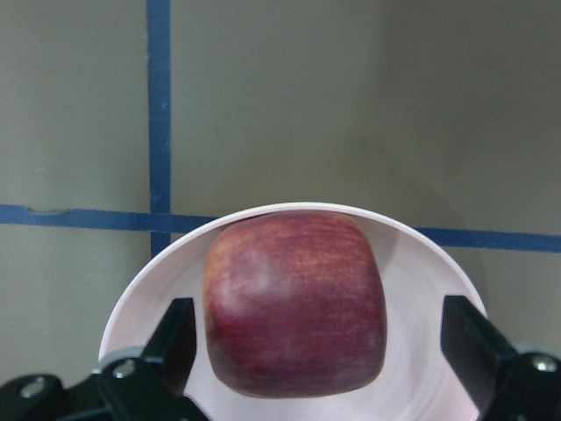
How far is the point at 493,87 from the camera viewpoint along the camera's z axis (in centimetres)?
19.1

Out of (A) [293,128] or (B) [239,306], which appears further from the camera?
(A) [293,128]

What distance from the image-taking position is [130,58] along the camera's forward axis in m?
0.18

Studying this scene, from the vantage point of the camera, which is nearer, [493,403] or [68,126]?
[493,403]

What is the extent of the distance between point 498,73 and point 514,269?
0.346ft

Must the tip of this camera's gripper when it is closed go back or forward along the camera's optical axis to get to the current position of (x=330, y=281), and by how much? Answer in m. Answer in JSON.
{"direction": "back", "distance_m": 0.020}

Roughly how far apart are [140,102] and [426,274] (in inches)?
6.26

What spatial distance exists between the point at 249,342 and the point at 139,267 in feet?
0.32

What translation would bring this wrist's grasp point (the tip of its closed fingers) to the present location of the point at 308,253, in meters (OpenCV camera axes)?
(-0.004, -0.023, -0.016)

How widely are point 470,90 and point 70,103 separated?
0.18 metres

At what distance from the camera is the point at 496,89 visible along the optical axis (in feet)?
0.63

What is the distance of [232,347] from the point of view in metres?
0.14

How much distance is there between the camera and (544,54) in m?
0.19

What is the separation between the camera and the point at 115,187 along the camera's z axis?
0.644 feet

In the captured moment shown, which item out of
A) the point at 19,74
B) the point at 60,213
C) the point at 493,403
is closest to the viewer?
the point at 493,403

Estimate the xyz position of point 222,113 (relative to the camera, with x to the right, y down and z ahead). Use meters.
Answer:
(-0.030, -0.044, 0.188)

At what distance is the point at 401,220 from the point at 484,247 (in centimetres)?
4.9

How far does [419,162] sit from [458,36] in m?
0.06

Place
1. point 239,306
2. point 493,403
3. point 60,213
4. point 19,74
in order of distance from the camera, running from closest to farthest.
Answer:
point 493,403
point 239,306
point 19,74
point 60,213

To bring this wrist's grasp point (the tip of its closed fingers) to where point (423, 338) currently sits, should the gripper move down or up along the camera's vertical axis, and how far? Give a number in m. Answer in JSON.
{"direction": "down", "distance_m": 0.033}

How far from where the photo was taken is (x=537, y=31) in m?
0.18

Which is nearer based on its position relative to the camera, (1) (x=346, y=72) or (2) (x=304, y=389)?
(2) (x=304, y=389)

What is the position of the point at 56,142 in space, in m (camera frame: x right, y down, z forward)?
(-0.106, -0.030, 0.188)

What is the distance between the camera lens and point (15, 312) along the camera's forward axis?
21.4cm

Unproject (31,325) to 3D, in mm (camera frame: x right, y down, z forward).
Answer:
(-136, 62, 217)

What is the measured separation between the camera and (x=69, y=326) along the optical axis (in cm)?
21.9

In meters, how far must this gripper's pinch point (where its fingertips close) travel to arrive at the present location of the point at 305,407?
0.11
